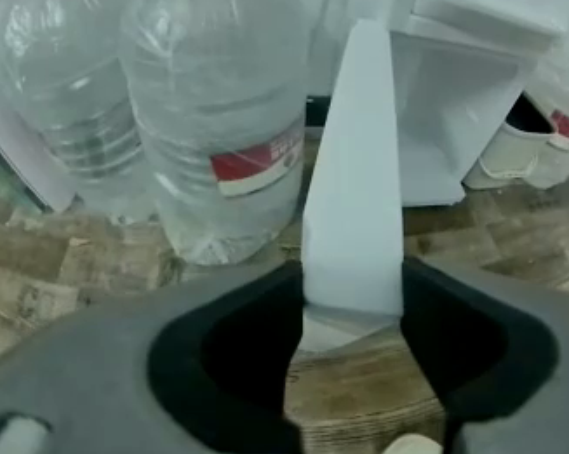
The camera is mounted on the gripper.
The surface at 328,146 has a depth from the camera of 12 cm.
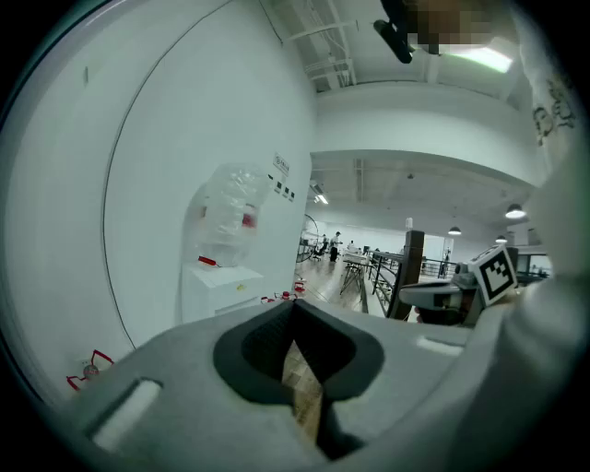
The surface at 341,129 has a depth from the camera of 155 cm.
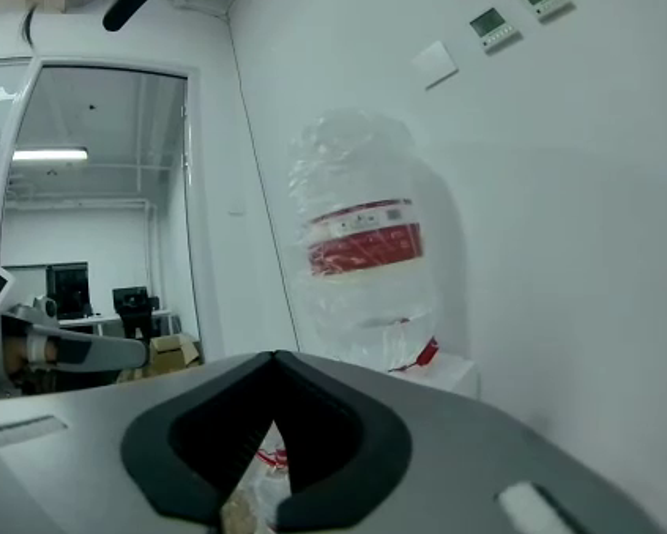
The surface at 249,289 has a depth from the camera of 109 cm.
